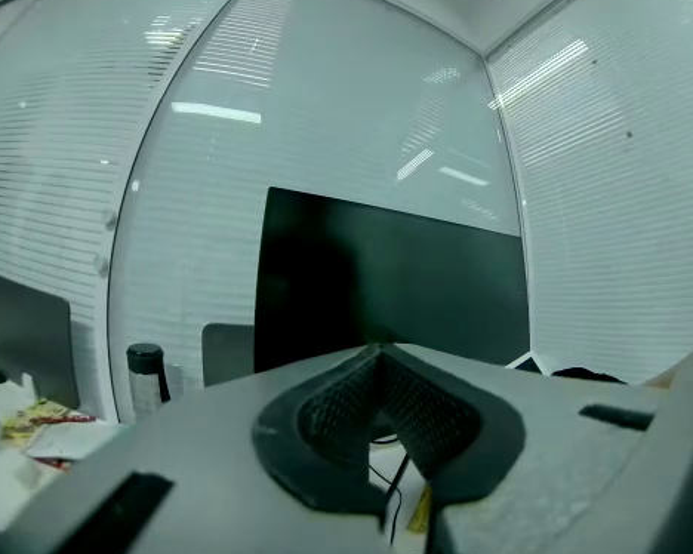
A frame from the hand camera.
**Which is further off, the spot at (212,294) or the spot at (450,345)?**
the spot at (212,294)

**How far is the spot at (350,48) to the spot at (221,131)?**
53.2 centimeters

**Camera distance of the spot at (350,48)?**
51.5 centimeters

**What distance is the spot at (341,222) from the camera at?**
32.2 centimeters

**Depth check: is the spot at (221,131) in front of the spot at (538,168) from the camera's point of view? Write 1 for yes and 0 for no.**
1

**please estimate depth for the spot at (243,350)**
39.6 centimeters

